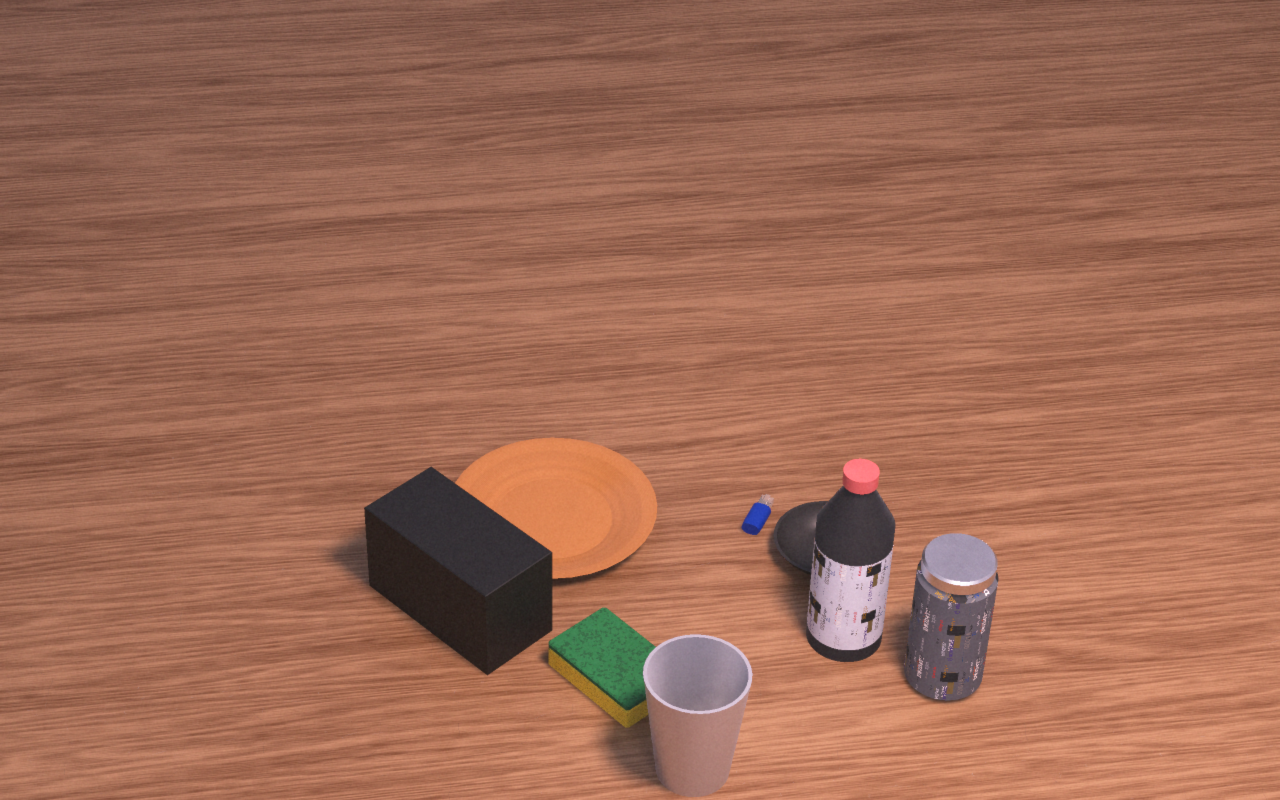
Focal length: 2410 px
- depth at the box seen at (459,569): 2.04 meters
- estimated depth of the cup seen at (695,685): 1.99 meters
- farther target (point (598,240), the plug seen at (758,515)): Point (598,240)
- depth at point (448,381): 2.38 meters
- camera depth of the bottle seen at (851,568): 2.03 meters
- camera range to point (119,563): 2.17 meters
